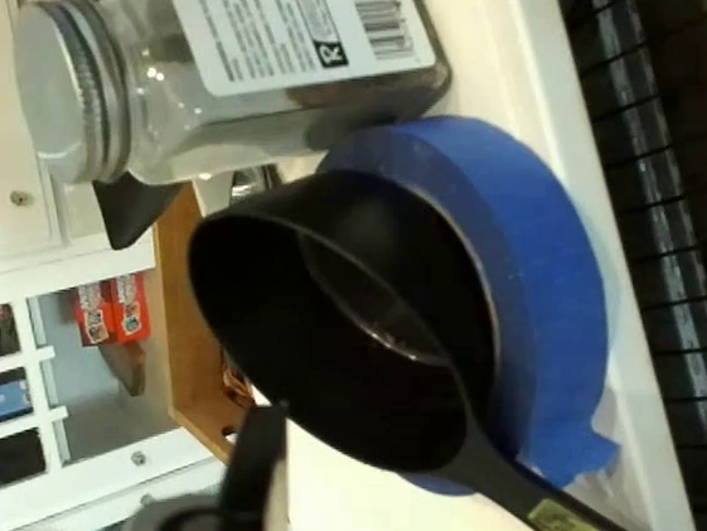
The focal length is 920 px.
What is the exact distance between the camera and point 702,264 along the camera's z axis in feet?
1.254

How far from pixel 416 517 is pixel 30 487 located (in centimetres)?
175.0

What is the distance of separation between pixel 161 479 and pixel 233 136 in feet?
6.460

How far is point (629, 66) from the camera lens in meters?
0.384

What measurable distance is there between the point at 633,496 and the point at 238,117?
13.9 centimetres

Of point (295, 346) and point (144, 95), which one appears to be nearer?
point (144, 95)

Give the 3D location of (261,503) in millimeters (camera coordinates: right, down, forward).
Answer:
(-13, 32, 124)

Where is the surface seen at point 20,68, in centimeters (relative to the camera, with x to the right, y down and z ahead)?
(-8.2, -4.8, 23.2)

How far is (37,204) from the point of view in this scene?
69.78 inches

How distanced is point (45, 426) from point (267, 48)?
183.3cm

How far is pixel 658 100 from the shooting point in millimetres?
378

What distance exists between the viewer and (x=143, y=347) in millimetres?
2103

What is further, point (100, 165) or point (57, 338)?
point (57, 338)

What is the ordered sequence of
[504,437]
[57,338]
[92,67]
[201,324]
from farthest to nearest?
1. [57,338]
2. [201,324]
3. [504,437]
4. [92,67]

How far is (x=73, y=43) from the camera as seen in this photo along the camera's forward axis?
20.8cm

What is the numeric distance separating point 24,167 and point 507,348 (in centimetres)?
165.8

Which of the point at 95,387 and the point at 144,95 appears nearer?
the point at 144,95

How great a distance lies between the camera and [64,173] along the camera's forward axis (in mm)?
226

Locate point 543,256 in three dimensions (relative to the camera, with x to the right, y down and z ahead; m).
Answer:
(0.046, -0.002, 0.223)

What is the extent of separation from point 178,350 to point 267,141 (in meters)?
0.512

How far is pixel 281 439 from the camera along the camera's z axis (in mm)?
141

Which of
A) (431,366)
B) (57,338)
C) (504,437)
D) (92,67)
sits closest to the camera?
(92,67)

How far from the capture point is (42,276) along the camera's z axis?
1814 mm
